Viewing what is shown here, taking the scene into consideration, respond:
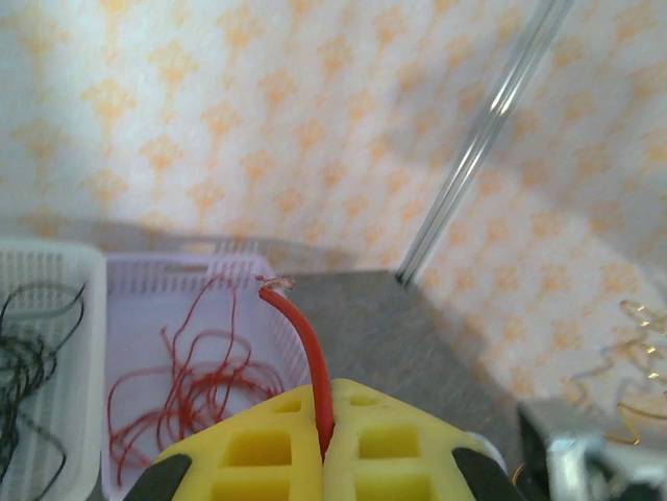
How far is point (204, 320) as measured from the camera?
642 mm

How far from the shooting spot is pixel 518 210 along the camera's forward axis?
0.737 m

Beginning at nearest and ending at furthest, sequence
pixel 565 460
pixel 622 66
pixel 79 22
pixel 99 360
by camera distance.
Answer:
pixel 565 460 < pixel 99 360 < pixel 79 22 < pixel 622 66

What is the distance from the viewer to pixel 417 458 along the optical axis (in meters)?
0.063

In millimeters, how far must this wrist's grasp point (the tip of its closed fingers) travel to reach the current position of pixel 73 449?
413

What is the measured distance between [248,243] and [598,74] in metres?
0.625

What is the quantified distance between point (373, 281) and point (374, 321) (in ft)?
0.423

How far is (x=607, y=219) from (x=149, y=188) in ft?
2.247

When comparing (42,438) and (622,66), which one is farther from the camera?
(622,66)

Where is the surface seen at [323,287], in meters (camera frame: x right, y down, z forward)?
(-0.010, 0.072, 0.817)

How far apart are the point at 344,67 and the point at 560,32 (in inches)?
14.72

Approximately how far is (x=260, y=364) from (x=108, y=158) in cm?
35.6

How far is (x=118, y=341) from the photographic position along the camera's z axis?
1.829 ft

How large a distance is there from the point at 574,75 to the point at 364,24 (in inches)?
13.89

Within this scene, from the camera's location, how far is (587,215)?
2.088ft

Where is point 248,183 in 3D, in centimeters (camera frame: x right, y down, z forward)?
(-12.9, -11.0, 66.3)

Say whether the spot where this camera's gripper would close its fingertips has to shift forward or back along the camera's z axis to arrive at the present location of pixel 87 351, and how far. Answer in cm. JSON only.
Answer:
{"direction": "forward", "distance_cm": 34.7}

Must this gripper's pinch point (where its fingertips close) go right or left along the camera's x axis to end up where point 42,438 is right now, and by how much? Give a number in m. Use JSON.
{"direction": "left", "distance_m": 0.306}

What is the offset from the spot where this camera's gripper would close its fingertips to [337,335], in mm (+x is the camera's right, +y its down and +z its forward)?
(14, 113, 627)

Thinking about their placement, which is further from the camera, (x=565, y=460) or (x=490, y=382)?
(x=490, y=382)

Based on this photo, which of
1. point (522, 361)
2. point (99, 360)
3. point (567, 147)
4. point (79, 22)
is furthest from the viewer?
point (522, 361)

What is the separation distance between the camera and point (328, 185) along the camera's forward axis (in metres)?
0.732

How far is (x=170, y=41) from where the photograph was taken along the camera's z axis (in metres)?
0.494

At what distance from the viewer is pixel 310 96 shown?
2.006 ft

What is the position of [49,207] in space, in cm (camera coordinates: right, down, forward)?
(-38.2, -6.1, 55.6)

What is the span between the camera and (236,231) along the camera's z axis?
712 mm
